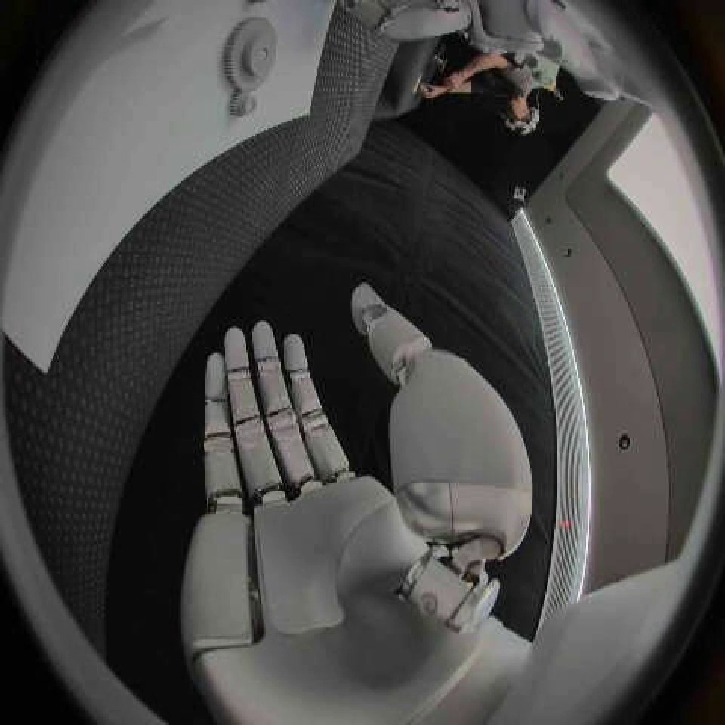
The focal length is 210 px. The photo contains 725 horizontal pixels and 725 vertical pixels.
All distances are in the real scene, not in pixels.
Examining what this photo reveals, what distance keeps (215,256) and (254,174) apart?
0.310ft

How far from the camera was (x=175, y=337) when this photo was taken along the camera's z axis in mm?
179

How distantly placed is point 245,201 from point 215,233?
0.182 ft

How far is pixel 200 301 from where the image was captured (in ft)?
0.667

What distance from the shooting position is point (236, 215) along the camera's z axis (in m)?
0.199

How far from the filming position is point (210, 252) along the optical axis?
18.6 cm

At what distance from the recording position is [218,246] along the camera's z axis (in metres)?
0.195

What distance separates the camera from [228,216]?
0.618 ft

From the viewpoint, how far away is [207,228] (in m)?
0.164

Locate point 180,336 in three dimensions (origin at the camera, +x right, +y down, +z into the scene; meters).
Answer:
(-0.210, -0.023, 0.186)

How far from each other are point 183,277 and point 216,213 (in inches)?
2.57

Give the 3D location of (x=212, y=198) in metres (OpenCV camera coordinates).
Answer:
(-0.147, -0.131, 0.149)

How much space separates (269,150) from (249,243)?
114mm

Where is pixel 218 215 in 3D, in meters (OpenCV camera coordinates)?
(-0.152, -0.128, 0.170)

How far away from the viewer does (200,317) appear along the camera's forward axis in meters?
0.215

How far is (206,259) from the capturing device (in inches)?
7.22

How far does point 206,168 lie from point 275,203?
0.164 m
